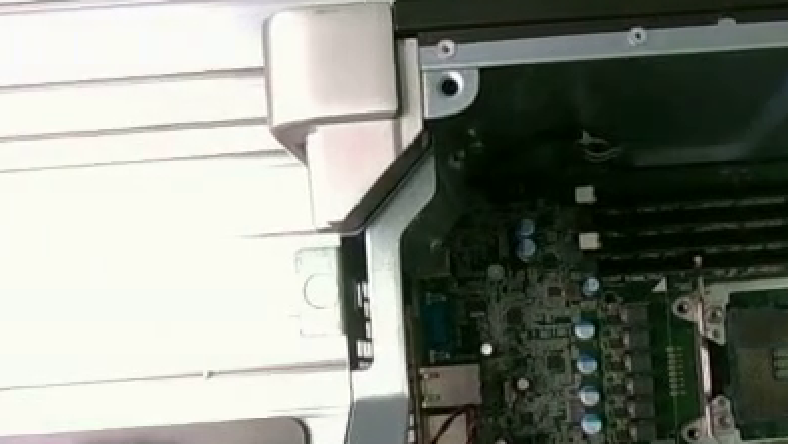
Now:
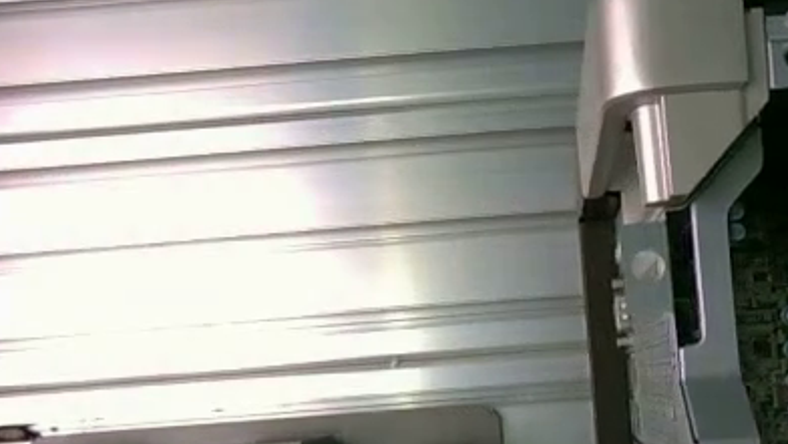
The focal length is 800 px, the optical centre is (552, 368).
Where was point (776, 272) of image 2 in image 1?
[570, 287]
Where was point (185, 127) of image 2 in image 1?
[0, 141]
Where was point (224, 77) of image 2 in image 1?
[38, 92]
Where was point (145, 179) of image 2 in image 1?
out of view
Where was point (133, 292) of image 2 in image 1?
out of view
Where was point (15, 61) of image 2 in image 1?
out of view
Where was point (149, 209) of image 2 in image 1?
out of view
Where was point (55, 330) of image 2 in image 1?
out of view
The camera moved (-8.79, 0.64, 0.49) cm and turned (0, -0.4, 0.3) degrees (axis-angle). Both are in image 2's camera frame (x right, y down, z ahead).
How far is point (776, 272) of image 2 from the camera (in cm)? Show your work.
In image 1: (570, 287)
Lens distortion: small
Without the rotation = (570, 287) rotated by (0, 0.4, -0.3) degrees = (575, 287)
Parallax in x = 575 − 776 = -201 px
Pixels from centre = 575 − 552 = 23 px
Depth = (focal length × move right − pixels from centre × move ahead) / parallax = (800 × (-8.79) − 23 × 0.49) / (-201) = (-7032 − 11.27) / (-201) = -7043.27 / (-201) = 35.0 cm
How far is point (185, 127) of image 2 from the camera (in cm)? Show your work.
In image 1: (0, 141)
Lens distortion: too large to triangulate
Depth by eye ≈ 37.0 cm
